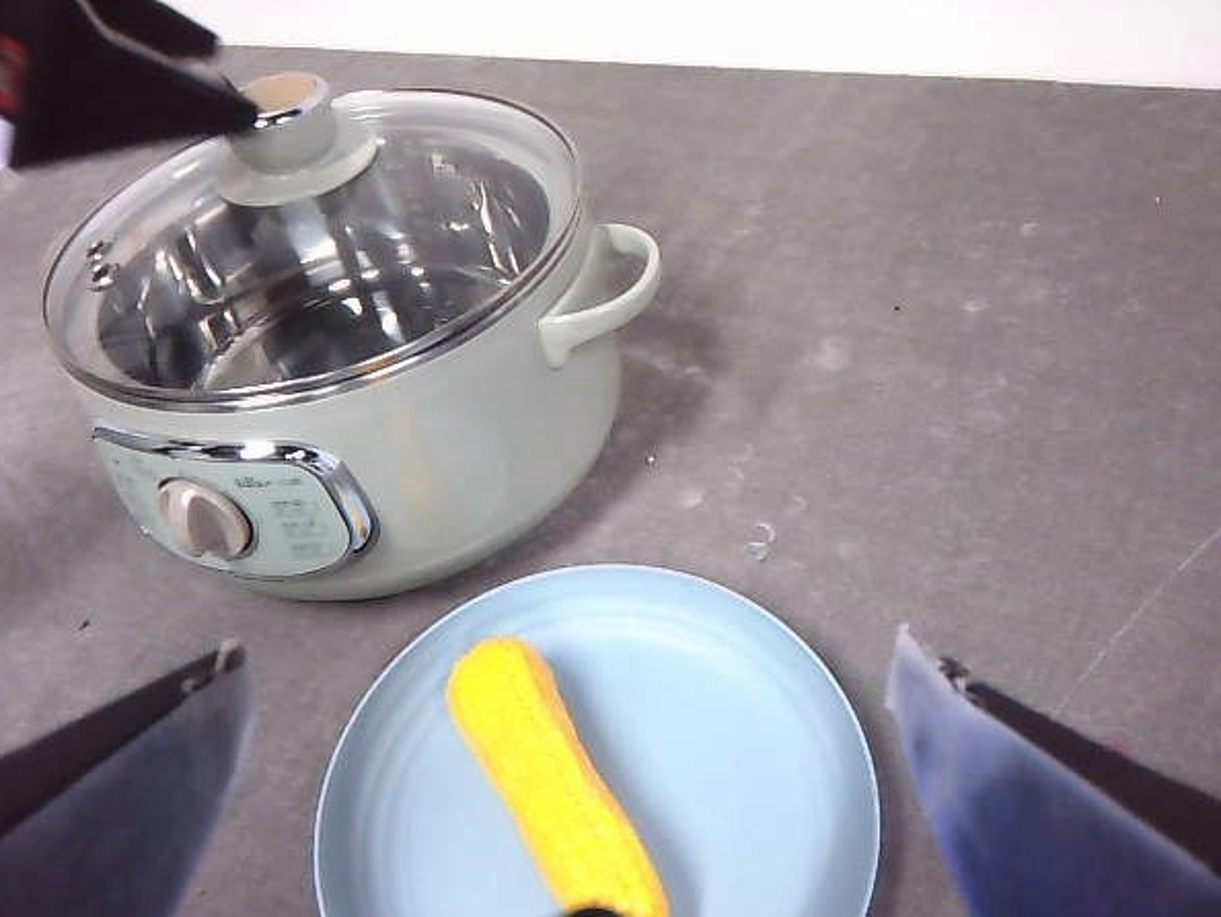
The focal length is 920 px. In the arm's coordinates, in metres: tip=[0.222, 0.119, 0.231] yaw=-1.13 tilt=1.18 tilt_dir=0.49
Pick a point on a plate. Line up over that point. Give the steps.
Plate: at (767, 741)
Spot straight below the gripper: below the image
Gap right in the image ~ 0.051 m
Gap up in the image ~ 0.113 m
Image right, in the arm's axes = (cos(yaw), sin(yaw)) = (cos(-1.13), sin(-1.13)) = (0.427, -0.904)
Image up, in the arm's axes = (-sin(yaw), cos(yaw)) = (0.904, 0.427)
Move = gap right * image right + gap up * image up = 0.051 * (0.427, -0.904) + 0.113 * (0.904, 0.427) = (0.124, 0.002) m
New position = tip + move = (0.222, 0.119) + (0.124, 0.002) = (0.346, 0.121) m
Length of the move = sqrt(0.124**2 + 0.002**2) = 0.124 m
Lined up to begin with (within 0.02 m)? 0.124 >= 0.02, so no
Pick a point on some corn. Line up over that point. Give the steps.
Corn: at (553, 784)
Spot straight below the gripper: below the image
Gap right in the image ~ -0.029 m
Gap up in the image ~ 0.087 m
Image right, in the arm's axes = (cos(yaw), sin(yaw)) = (cos(-1.13), sin(-1.13)) = (0.427, -0.904)
Image up, in the arm's axes = (-sin(yaw), cos(yaw)) = (0.904, 0.427)
Move = gap right * image right + gap up * image up = -0.029 * (0.427, -0.904) + 0.087 * (0.904, 0.427) = (0.066, 0.063) m
New position = tip + move = (0.222, 0.119) + (0.066, 0.063) = (0.288, 0.182) m
Length of the move = sqrt(0.066**2 + 0.063**2) = 0.091 m
Lined up to begin with (within 0.02 m)? 0.091 >= 0.02, so no
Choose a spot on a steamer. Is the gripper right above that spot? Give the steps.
Steamer: at (418, 465)
Spot straight below the gripper: below the image
Gap right in the image ~ -0.076 m
Gap up in the image ~ 0.186 m
Image right, in the arm's axes = (cos(yaw), sin(yaw)) = (cos(-1.13), sin(-1.13)) = (0.427, -0.904)
Image up, in the arm's axes = (-sin(yaw), cos(yaw)) = (0.904, 0.427)
Move = gap right * image right + gap up * image up = -0.076 * (0.427, -0.904) + 0.186 * (0.904, 0.427) = (0.136, 0.148) m
New position = tip + move = (0.222, 0.119) + (0.136, 0.148) = (0.358, 0.267) m
Length of the move = sqrt(0.136**2 + 0.148**2) = 0.201 m
Lined up (within 0.02 m)? 0.201 >= 0.02, so no
